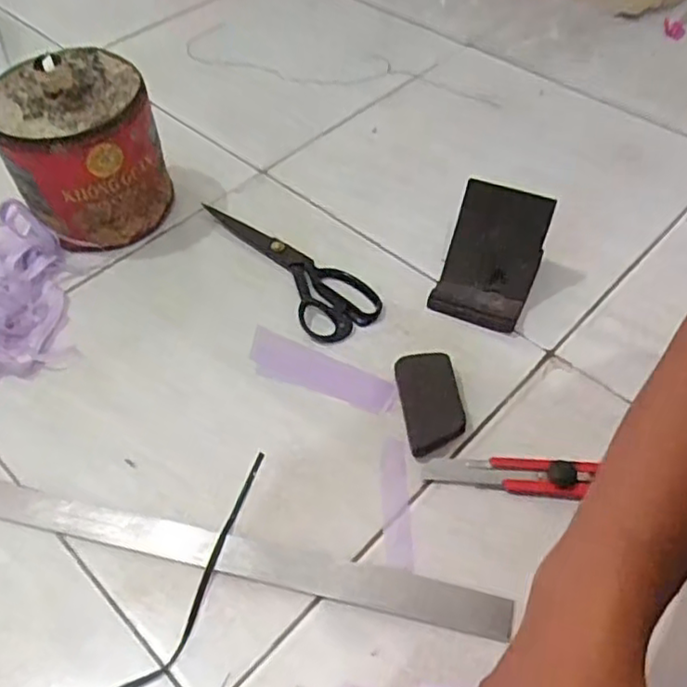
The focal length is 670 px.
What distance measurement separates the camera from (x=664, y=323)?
25.47 inches

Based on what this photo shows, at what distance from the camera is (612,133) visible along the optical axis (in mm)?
813

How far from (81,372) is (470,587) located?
1.242 ft

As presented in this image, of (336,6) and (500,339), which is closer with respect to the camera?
(500,339)

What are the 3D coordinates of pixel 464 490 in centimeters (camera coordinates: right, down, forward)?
(9.5, 11.5, 52.7)

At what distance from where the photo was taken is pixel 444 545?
504 millimetres

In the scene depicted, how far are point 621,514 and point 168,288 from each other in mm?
489

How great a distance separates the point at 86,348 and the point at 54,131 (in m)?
0.194

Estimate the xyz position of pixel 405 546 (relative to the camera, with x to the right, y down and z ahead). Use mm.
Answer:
(46, 150, 503)

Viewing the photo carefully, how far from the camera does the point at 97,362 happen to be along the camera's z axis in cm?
61.8

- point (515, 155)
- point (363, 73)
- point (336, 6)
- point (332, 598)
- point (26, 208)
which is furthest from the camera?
point (336, 6)

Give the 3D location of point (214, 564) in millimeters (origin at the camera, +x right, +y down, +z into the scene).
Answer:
(-94, 161, 500)

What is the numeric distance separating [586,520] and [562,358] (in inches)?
12.49

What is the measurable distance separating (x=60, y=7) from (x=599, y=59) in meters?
0.880

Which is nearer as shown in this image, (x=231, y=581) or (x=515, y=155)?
(x=231, y=581)

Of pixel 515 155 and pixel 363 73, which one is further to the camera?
pixel 363 73

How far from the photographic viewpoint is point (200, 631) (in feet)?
1.552

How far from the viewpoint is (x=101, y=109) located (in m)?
0.604

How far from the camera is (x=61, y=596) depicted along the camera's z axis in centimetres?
49.6

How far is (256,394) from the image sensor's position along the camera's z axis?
0.591m

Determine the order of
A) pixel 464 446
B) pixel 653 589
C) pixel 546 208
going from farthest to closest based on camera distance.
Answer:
pixel 546 208 → pixel 464 446 → pixel 653 589

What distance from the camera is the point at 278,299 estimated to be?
649 mm

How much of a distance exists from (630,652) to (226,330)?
45.0 cm
